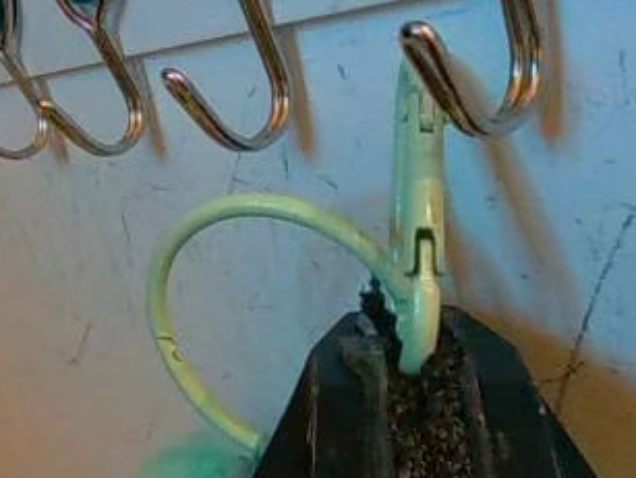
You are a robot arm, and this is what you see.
What's the additional depth of the surface at x=90, y=356 compared with the surface at x=226, y=185? Roughly is fine.
Answer:
roughly 7 centimetres
The surface at x=13, y=96 closer than 10 centimetres to the lens?
Answer:
no
Need depth of the surface at x=257, y=114 from the camera. Roughly is fine.
Answer:
roughly 13 centimetres
For this image, determine the depth of the surface at x=394, y=392. Roughly is fine.
Answer:
roughly 9 centimetres
